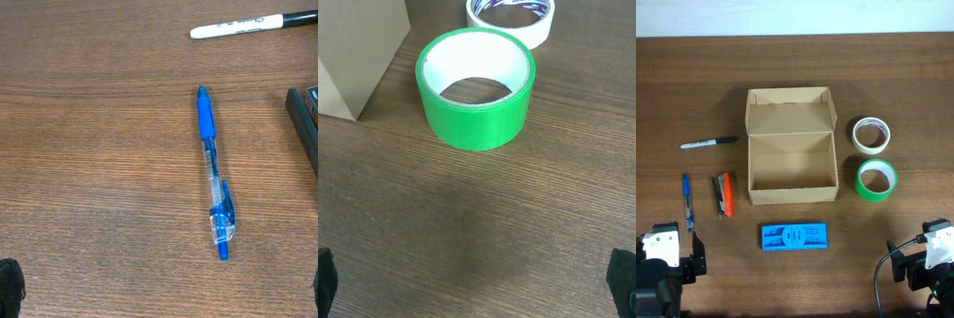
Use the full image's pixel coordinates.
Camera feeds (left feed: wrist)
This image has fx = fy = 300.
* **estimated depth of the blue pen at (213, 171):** 21.2 cm
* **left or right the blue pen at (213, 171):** Right
